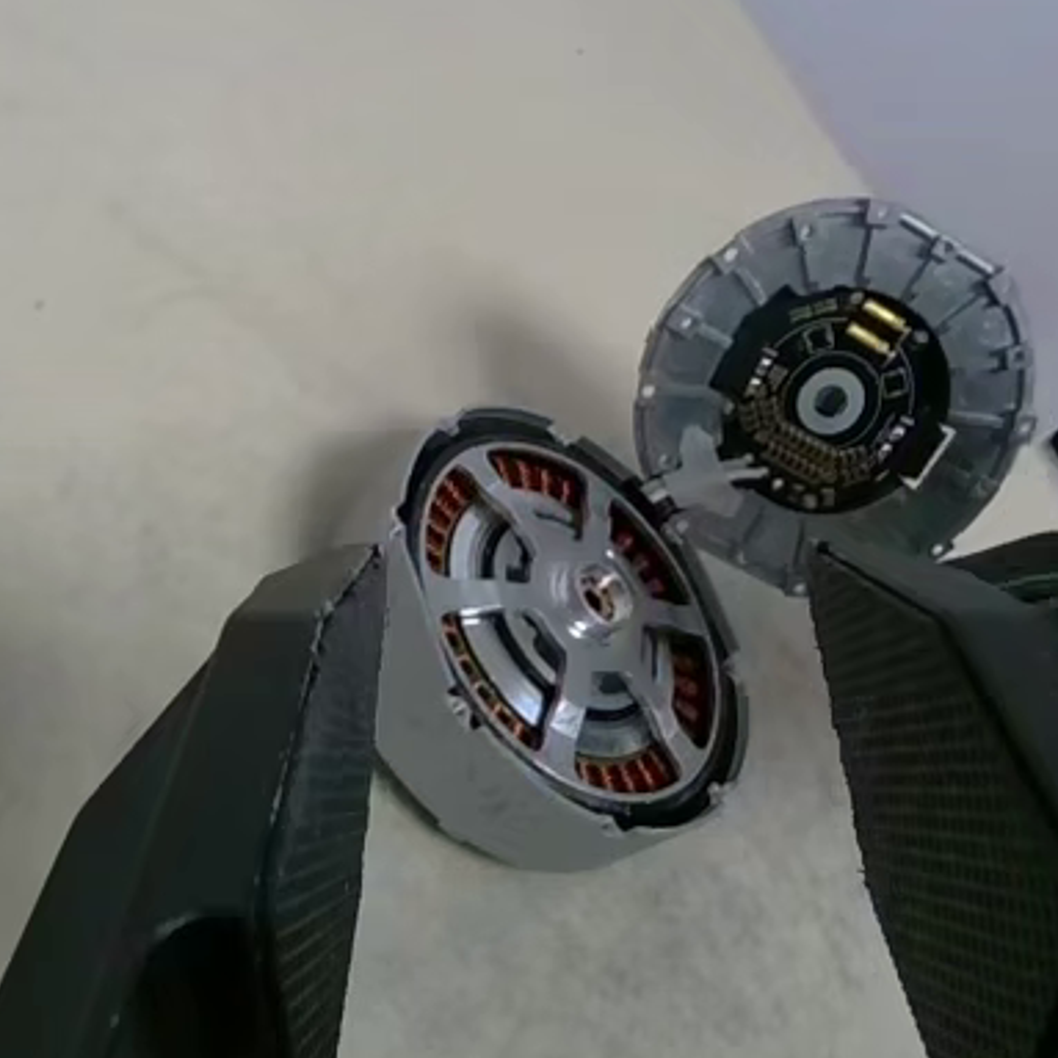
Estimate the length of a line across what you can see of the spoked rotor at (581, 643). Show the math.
Real size ≈ 7.6 cm
Edges: (486, 439), (656, 805)
Size in pixels = sqrt((656 - 486)^2 + (805 - 439)^2) = 404 px
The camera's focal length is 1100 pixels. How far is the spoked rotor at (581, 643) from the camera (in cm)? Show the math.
Depth = focal length * real size / size in pixels = 1100 * 7.6 / 404 = 20.7 cm
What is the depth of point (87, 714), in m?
0.157
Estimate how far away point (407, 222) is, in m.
0.290
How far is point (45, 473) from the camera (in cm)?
17.3
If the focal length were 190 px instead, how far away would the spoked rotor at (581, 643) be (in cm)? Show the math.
Depth = focal length * real size / size in pixels = 190 * 7.6 / 404 = 3.6 cm
